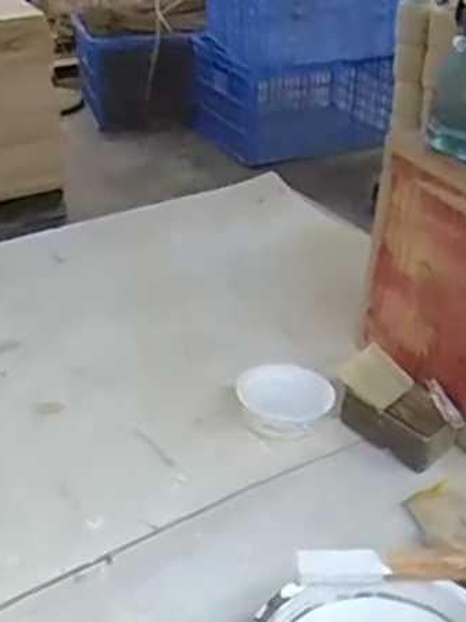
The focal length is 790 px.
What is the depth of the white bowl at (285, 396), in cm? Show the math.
Edges: (236, 394), (336, 394)
Physical span: about 12.1 cm
Span in the image = 336 - 236 = 100 px
Distance from the camera = focal length * physical span / span in the image = 790 * 12.1 / 100 = 95.6 cm
